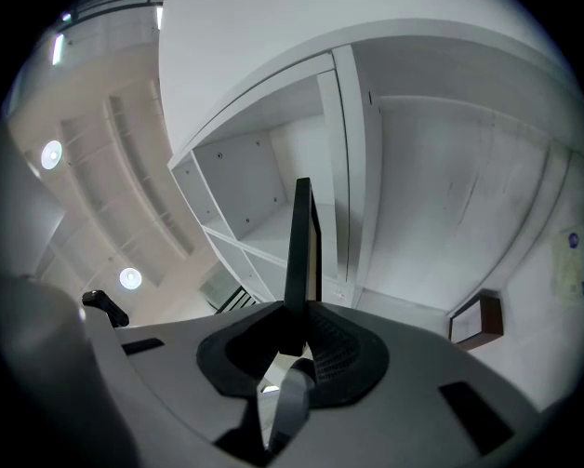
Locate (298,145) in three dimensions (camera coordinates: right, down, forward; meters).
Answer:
(0.019, -0.253, 0.363)

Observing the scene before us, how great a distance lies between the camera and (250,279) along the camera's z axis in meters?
0.823

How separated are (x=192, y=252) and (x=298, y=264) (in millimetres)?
4501

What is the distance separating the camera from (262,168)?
40.4cm

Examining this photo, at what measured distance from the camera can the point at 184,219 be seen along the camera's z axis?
10.697ft

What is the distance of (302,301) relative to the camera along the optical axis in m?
0.105

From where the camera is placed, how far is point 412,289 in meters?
0.435

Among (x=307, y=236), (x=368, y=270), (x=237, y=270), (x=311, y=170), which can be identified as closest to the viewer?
(x=307, y=236)

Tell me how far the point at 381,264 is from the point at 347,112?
522 mm

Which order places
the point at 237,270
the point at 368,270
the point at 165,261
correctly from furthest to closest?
the point at 165,261
the point at 237,270
the point at 368,270

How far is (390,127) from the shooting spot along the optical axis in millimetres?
219

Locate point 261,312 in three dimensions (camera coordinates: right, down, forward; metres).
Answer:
(-0.021, 0.054, 0.089)

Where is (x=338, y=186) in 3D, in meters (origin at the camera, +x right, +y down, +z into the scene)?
(0.044, -0.046, 0.128)

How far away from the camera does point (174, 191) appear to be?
3.012m

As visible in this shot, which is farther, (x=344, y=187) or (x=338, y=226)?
(x=338, y=226)

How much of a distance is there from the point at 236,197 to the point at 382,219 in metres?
0.415

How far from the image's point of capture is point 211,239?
635 millimetres

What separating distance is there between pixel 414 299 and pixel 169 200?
4.472 metres

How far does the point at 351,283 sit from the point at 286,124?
424 mm

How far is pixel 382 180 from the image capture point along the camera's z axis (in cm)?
30.3

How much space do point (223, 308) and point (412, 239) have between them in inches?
139.39

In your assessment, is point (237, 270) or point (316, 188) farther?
point (237, 270)
